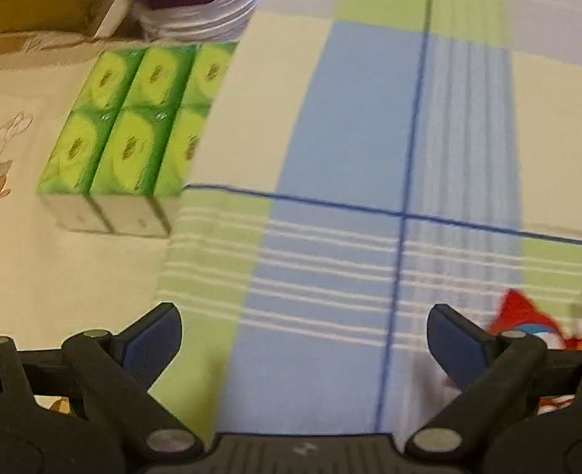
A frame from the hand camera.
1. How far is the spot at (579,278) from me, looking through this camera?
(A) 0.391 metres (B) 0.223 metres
B
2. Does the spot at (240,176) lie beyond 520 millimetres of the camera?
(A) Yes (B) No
B
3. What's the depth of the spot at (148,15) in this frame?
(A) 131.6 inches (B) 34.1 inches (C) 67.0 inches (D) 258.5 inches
B
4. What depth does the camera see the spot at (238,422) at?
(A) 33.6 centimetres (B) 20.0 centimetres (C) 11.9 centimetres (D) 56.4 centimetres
B
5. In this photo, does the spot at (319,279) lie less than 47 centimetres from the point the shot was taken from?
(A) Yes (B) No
A
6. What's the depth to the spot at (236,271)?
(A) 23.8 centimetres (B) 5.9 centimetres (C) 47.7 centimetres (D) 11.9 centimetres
A
